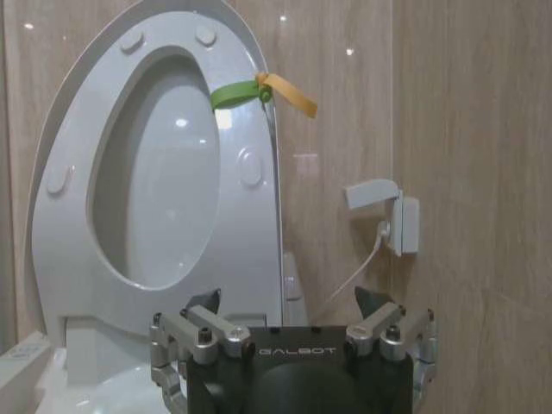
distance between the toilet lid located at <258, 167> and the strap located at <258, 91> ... 9.6 centimeters.
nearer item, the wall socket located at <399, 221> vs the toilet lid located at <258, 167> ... The toilet lid.
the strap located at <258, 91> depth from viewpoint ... 44.1 centimeters.
